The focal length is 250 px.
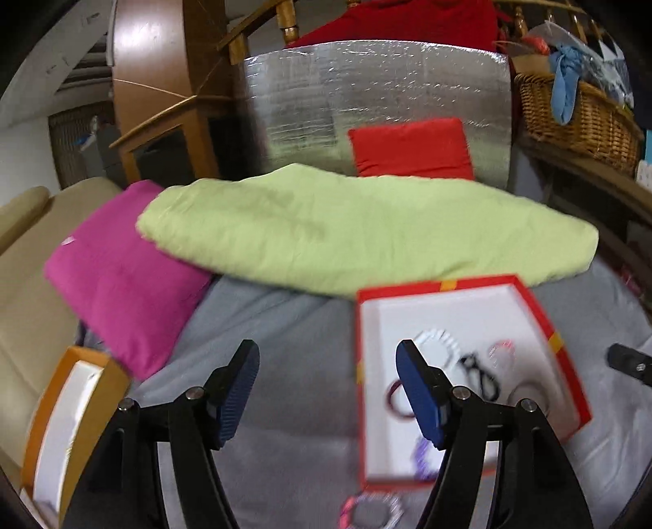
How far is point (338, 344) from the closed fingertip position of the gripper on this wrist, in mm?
190

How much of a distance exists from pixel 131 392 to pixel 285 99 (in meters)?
0.923

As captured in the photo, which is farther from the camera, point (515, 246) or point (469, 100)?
point (469, 100)

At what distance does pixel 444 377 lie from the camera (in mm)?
82

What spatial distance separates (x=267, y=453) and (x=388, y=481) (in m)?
0.121

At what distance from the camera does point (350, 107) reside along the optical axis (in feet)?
2.307

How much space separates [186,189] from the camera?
381mm

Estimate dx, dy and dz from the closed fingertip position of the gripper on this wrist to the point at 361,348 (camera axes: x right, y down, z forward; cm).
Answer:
(4.1, 4.4, 14.6)

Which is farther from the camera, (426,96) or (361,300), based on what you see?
(426,96)

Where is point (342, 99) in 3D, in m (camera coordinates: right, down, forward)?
(0.057, -0.609, 0.687)

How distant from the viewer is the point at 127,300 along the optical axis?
308mm

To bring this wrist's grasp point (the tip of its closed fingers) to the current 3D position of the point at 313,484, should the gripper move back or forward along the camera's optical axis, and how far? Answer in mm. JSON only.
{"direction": "forward", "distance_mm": 44}

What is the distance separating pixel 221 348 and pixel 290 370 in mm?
113

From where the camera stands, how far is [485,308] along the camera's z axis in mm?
308

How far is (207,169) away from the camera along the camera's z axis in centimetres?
67.5

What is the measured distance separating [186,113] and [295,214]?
574 mm

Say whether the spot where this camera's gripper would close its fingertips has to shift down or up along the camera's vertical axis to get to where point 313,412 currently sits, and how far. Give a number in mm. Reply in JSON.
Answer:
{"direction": "down", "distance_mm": 108}

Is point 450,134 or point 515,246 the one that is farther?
point 450,134

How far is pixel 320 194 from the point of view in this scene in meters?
0.494

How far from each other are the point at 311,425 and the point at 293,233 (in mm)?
249

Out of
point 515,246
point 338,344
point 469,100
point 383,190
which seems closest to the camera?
point 338,344

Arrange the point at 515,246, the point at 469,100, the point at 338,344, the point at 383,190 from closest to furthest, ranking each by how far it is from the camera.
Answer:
the point at 338,344, the point at 515,246, the point at 383,190, the point at 469,100

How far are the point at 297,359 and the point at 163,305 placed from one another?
0.239 metres

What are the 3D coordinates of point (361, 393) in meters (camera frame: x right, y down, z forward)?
(0.036, 0.113, 0.228)

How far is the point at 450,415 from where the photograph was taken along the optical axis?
0.066 metres

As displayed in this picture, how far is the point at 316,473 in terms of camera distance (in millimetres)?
184

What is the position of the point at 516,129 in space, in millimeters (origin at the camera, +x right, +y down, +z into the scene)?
(712, -561, 598)
